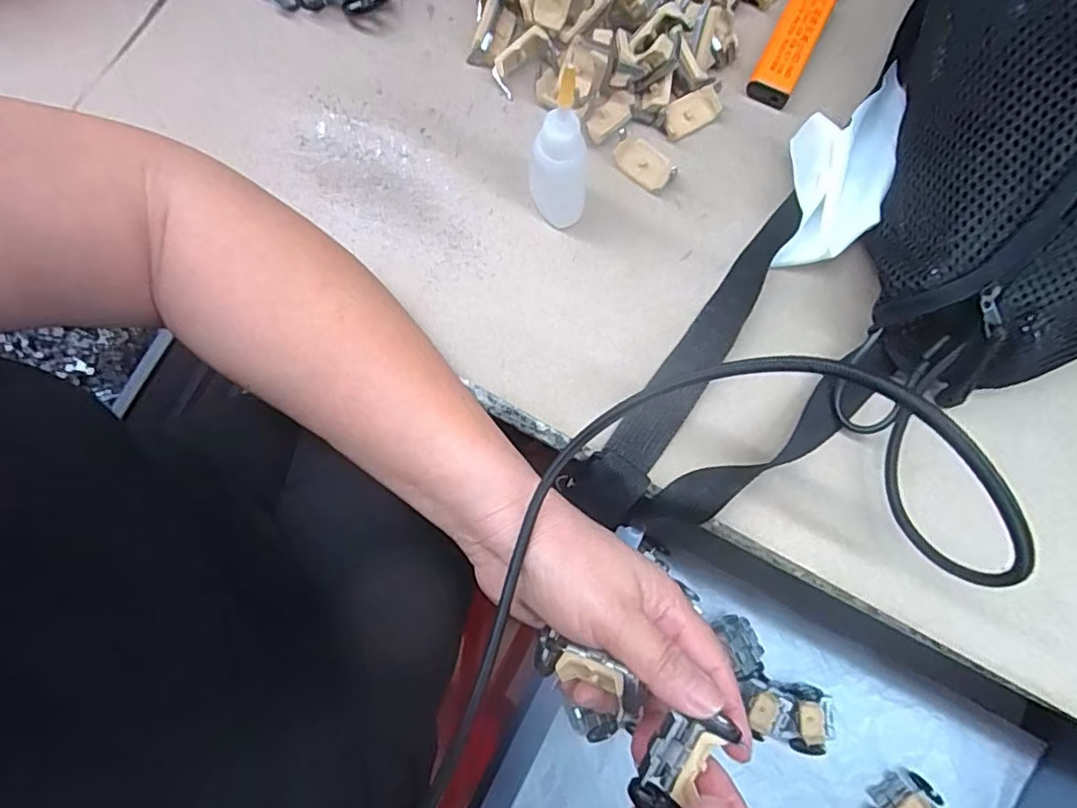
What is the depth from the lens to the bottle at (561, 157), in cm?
27.3
